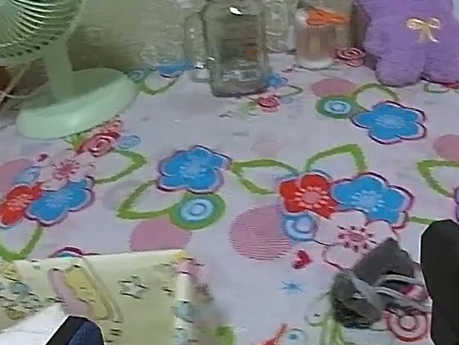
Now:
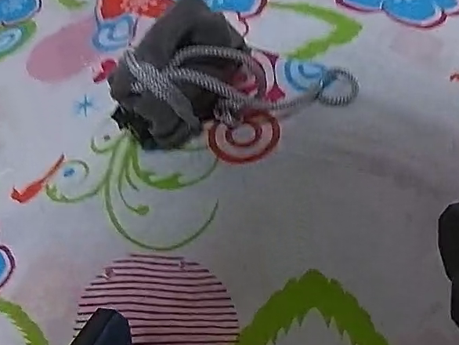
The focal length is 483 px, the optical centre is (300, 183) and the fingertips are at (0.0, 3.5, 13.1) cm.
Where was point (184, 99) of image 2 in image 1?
[381, 303]
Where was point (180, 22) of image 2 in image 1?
[387, 259]
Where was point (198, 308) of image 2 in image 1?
out of view
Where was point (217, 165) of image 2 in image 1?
[394, 341]
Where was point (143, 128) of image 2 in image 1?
[354, 318]
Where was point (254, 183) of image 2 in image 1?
out of view
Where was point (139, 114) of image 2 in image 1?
[354, 310]
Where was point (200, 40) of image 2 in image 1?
[397, 271]
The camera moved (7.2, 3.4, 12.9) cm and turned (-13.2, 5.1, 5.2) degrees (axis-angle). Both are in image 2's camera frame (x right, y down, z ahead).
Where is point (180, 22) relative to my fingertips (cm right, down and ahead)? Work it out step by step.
In image 1: (387, 259)
Lens distortion: noticeable, but triangulation still works here
Without the rotation = (387, 259) rotated by (13.2, -5.1, -5.2) degrees = (344, 141)
Parallax in x = 344 − 180 = 164 px
Pixels from centre = 344 − 300 = 44 px
Depth = (focal length × move right − pixels from centre × move ahead) ÷ parallax = (483 × 7.2 − 44 × 12.9) ÷ 164 = (3477.6 − 567.6) ÷ 164 = 2910 ÷ 164 = 17.7 cm
Right of the camera ≈ -4.7 cm
Down from the camera ≈ -6.3 cm
Offset = (right, down, depth) − fingertips = (-4.7, -6.3, 17.7) − (0.0, 3.5, 13.1) = (-4.7, -9.8, 4.6) cm
Between the fingers? no
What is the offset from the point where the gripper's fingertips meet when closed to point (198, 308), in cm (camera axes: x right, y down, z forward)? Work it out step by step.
In image 1: out of view, so can't triangulate
Depth ≈ 14.9 cm
Right of the camera ≈ -3.3 cm
Down from the camera ≈ 4.0 cm
Offset = (right, down, depth) − fingertips = (-3.3, 4.0, 14.9) − (0.0, 3.5, 13.1) = (-3.3, 0.5, 1.8) cm
Between the fingers? no
